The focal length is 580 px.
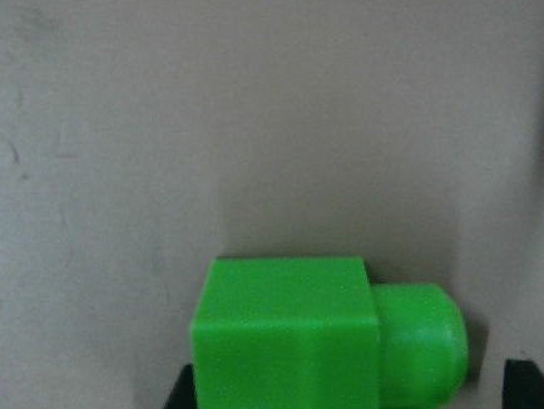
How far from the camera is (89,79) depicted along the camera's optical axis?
0.135m

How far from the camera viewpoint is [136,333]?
0.156 meters

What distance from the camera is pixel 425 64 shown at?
0.425 ft

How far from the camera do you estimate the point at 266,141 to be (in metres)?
0.137

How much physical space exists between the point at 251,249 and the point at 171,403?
0.129ft

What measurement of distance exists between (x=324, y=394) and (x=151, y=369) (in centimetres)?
5.7

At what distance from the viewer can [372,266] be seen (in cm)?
14.6

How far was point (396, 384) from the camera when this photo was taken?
0.412ft

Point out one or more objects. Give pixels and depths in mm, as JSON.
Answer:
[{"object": "block", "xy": [298, 363], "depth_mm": 120}]

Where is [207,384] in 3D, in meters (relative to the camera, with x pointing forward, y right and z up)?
(0.122, -0.013, -0.036)

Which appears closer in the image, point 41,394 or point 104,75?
point 104,75

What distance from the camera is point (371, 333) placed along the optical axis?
117 millimetres

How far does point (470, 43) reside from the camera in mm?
127

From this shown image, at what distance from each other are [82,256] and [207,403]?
0.168 feet

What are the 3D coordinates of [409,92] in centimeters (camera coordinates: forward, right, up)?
(13.2, 3.2, 2.6)

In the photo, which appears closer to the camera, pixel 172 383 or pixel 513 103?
pixel 513 103
